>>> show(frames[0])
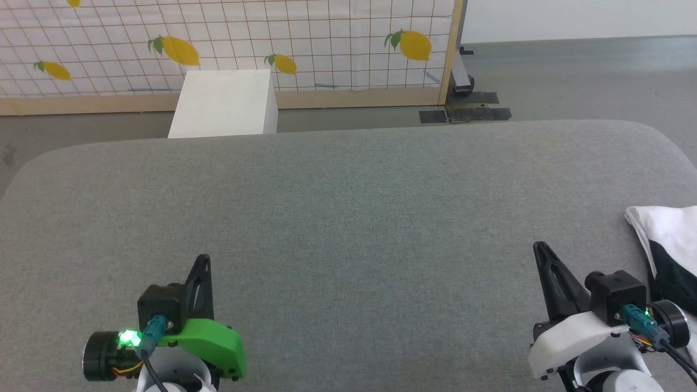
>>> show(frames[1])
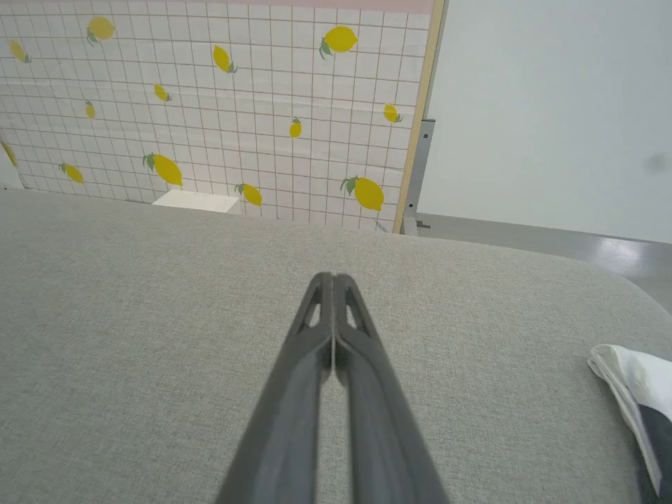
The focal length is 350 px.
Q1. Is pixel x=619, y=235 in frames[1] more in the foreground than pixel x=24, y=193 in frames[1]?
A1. No

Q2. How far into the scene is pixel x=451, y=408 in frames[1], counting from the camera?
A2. Pixel x=451, y=408 in frames[1] sits 24.5 cm from the camera.

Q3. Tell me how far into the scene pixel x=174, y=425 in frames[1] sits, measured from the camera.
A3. In camera coordinates, pixel x=174, y=425 in frames[1] has a depth of 22.0 cm.

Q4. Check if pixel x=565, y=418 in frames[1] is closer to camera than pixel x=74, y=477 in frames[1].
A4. No

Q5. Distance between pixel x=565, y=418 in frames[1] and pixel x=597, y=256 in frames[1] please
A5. Pixel x=565, y=418 in frames[1] and pixel x=597, y=256 in frames[1] are 110.8 cm apart.

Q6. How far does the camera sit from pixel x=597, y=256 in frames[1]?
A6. The scene depth at pixel x=597, y=256 in frames[1] is 112.2 cm.

